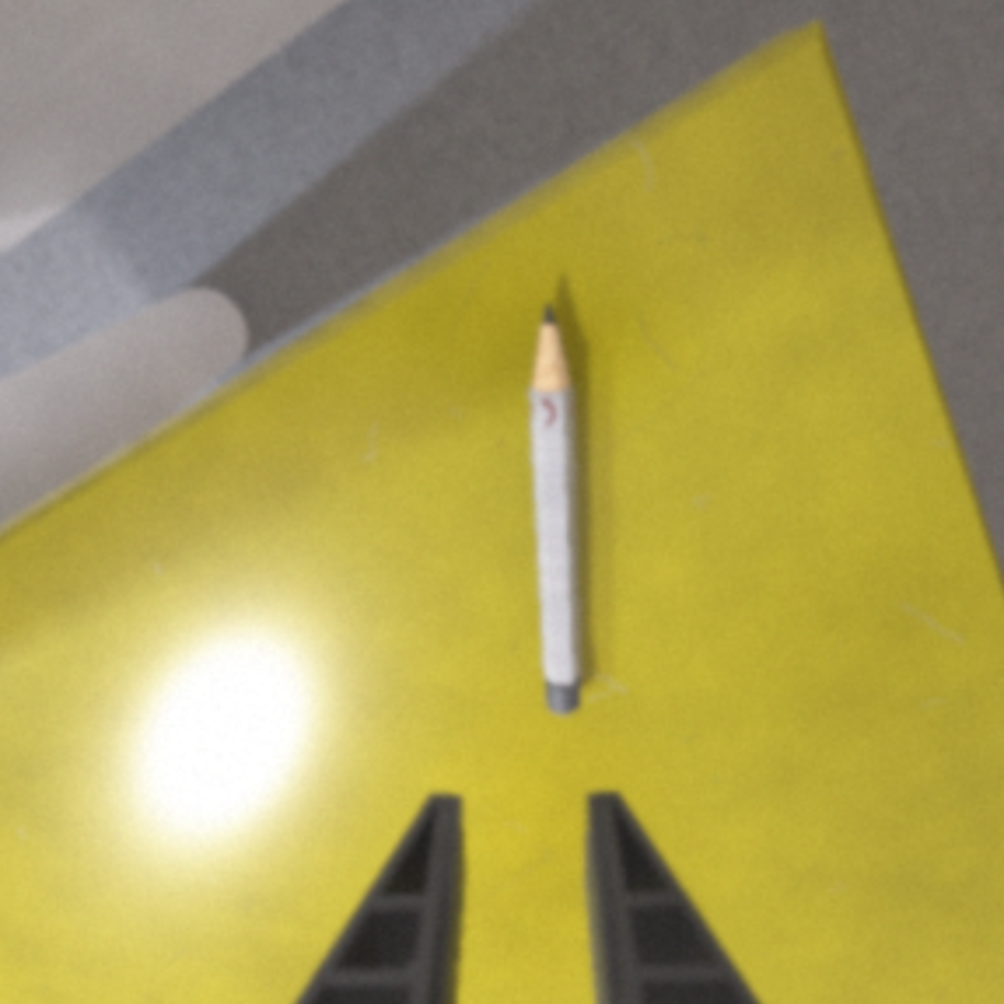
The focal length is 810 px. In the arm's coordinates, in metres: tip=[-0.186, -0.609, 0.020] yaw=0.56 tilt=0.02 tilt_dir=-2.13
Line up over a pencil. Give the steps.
Pencil: at (557, 519)
Going straight down, the gripper lands at: (528, 534)
Error right in the image ≈ 0.006 m
Error up in the image ≈ 0.008 m
Image right, in the arm's axes = (cos(yaw), sin(yaw)) = (cos(0.56), sin(0.56)) = (0.847, 0.531)
Image up, in the arm's axes = (-sin(yaw), cos(yaw)) = (-0.531, 0.847)
Move = error right · image right + error up · image up = 0.006 · (0.847, 0.531) + 0.008 · (-0.531, 0.847) = (0.001, 0.010) m
Target = tip + move = (-0.186, -0.609) + (0.001, 0.010) = (-0.185, -0.599) m
Distance to move = √(0.001² + 0.010²) = 0.010 m
Lined up before the move (within 0.02 m)? 0.010 < 0.02, so yes
